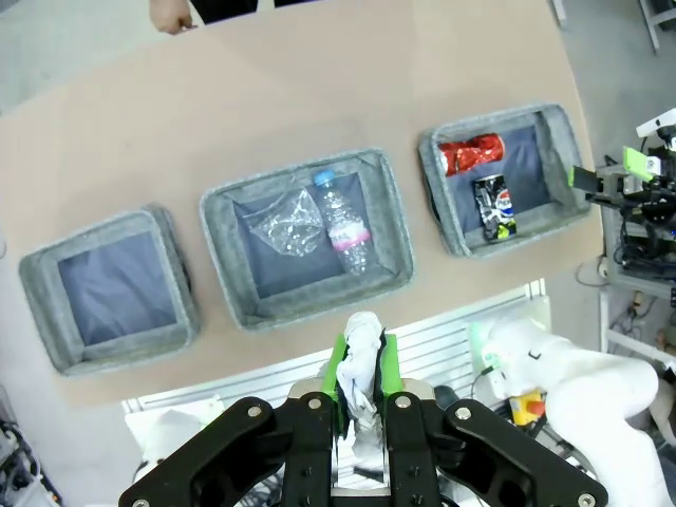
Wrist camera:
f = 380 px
(1) Identify whichever of the surface at column 614, row 29 and the small white paper wad at column 359, row 359 lies farther from the camera. Reply in plain English.
Solution: The more distant is the surface at column 614, row 29.
(2) what is distance of the surface at column 264, row 37 to the camera
Reply in plain English.
Solution: Its depth is about 56.2 cm.
(3) In this picture, how far from the camera is the surface at column 130, row 207? Reply in plain English.
Solution: Depth: 57.0 cm.
